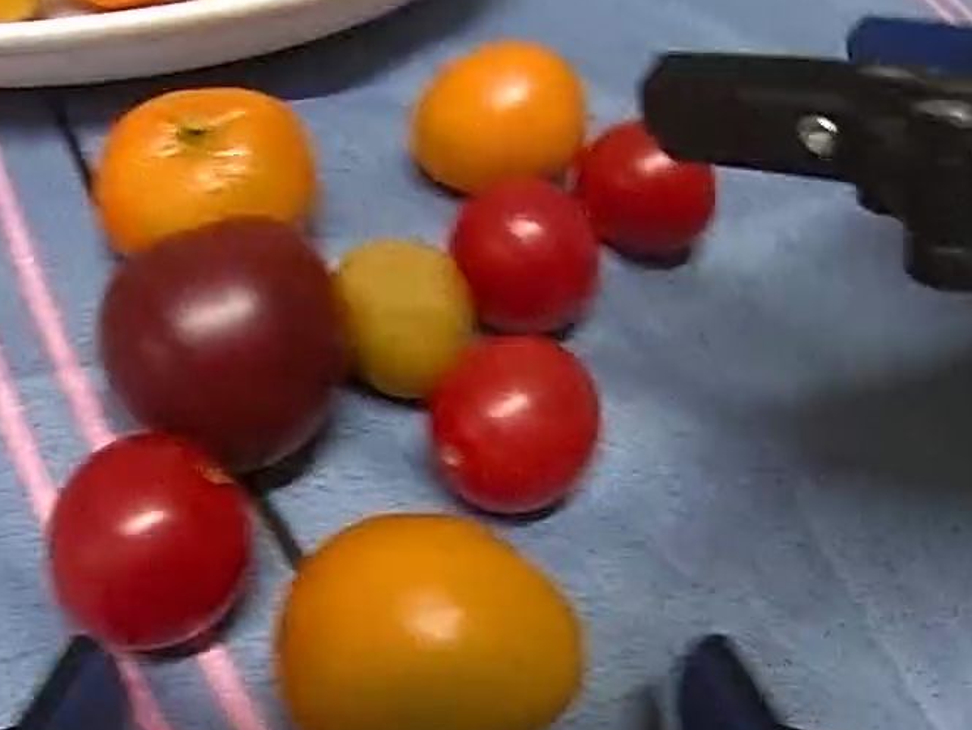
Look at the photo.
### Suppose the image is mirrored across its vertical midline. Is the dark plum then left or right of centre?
right

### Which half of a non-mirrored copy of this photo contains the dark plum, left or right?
left

